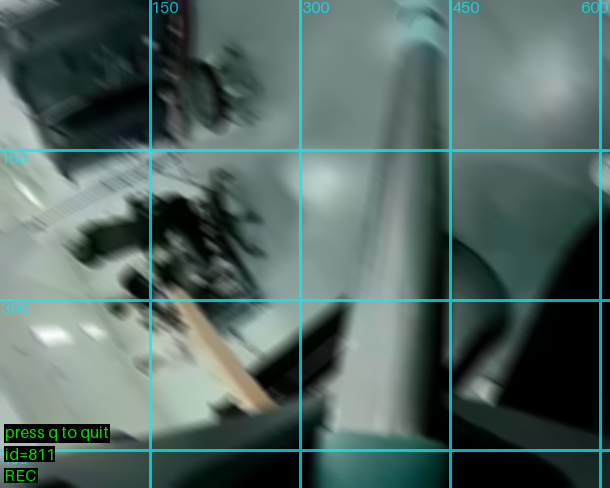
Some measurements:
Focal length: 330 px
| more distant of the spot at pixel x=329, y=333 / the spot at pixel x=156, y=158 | The spot at pixel x=156, y=158 |
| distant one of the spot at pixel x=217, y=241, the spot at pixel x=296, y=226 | The spot at pixel x=217, y=241 |
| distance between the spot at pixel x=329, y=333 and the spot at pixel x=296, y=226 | 1.05 meters |
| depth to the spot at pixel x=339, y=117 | 1.13 meters |
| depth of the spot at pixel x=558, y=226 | 0.66 meters |
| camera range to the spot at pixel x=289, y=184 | 1.67 meters |
